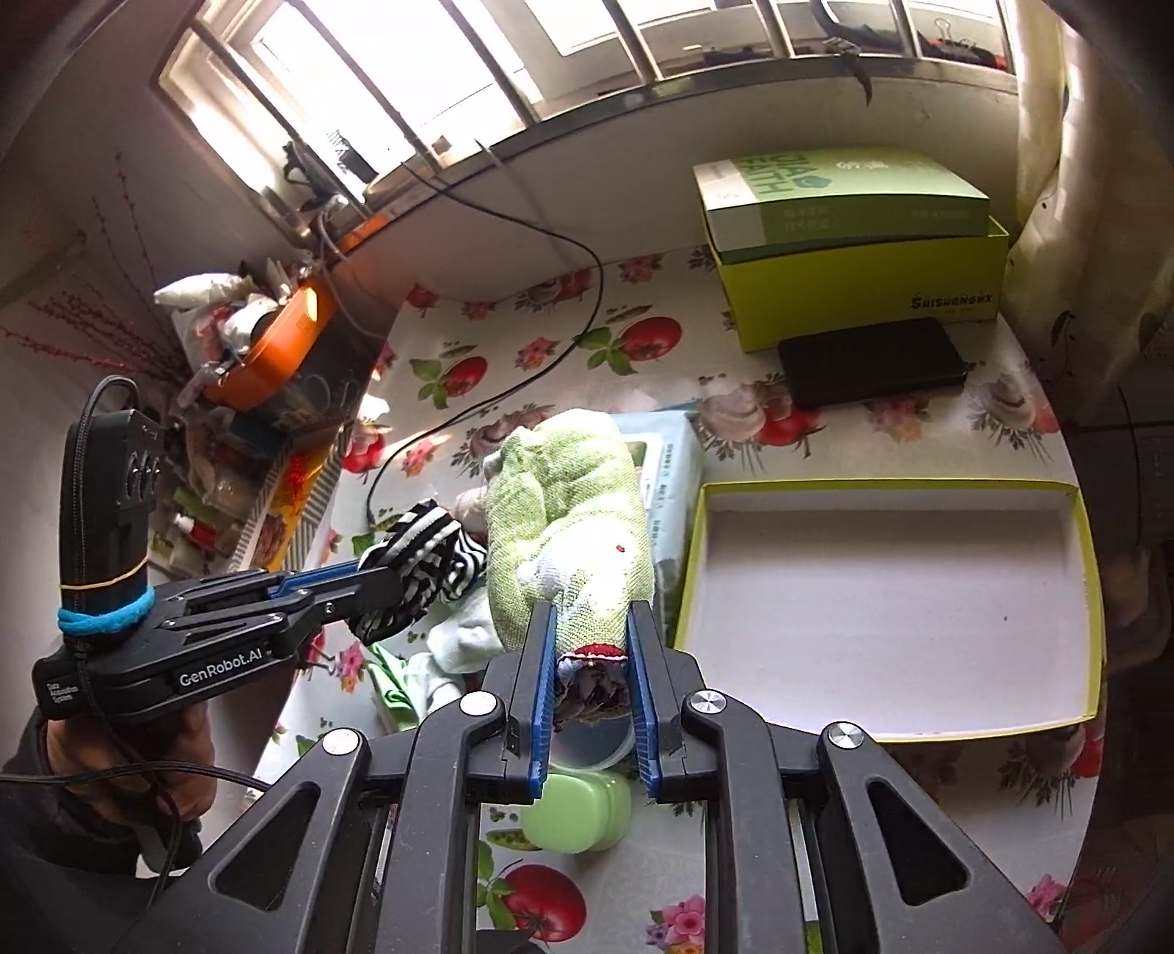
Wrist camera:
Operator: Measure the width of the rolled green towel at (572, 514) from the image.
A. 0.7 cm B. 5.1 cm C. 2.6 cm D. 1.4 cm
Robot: B.
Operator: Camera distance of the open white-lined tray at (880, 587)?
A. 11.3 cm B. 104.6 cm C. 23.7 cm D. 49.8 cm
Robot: C.
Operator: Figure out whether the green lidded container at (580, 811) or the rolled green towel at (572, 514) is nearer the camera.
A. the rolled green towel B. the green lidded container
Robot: A.
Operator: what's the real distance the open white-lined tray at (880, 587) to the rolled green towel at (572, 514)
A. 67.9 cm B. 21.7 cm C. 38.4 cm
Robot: B.
